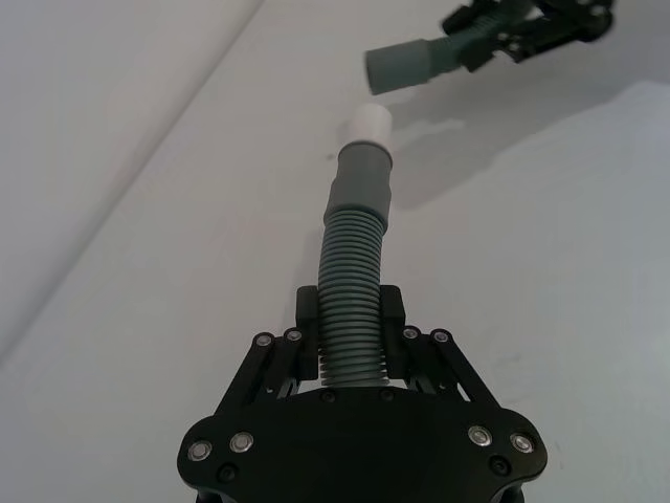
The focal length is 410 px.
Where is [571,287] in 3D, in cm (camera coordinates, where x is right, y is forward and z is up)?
(11.5, 19.8, -1.7)

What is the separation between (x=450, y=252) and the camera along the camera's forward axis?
21.8 cm

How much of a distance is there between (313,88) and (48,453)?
0.938 feet

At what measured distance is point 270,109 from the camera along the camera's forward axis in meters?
0.315

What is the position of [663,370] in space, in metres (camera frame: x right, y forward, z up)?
(0.137, 0.170, -0.049)

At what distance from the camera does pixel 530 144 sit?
265mm

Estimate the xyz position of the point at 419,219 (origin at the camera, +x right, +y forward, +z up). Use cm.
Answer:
(4.8, 23.3, 1.9)

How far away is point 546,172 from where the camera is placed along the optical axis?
24.8 cm

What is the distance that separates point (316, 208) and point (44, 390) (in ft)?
0.553

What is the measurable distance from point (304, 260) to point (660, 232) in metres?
0.186

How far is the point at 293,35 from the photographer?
1.279 feet

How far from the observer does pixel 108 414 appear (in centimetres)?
18.5

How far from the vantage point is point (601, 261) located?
0.204 meters

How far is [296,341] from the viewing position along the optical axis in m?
0.140

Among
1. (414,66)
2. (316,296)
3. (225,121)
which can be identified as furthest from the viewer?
(225,121)

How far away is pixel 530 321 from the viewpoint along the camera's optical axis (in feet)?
0.622

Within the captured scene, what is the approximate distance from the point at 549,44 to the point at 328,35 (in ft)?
0.736

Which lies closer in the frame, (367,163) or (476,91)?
(367,163)

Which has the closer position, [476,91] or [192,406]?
[192,406]

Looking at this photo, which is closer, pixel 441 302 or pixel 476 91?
pixel 441 302

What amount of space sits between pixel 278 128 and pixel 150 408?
202 mm

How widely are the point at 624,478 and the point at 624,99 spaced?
247mm

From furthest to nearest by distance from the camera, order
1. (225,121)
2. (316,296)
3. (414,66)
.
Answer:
(225,121) → (414,66) → (316,296)
